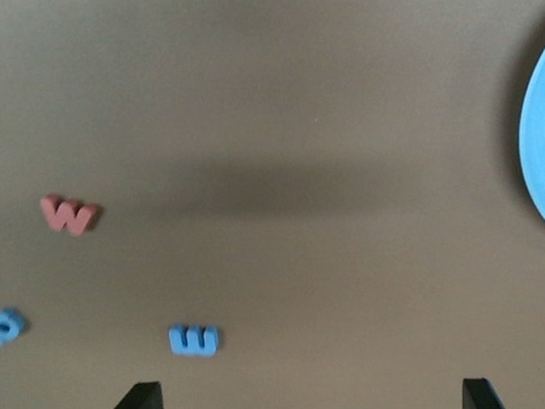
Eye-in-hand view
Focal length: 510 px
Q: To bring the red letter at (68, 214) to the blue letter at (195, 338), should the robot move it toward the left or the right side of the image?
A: right
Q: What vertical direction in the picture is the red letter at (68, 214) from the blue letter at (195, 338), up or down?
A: up
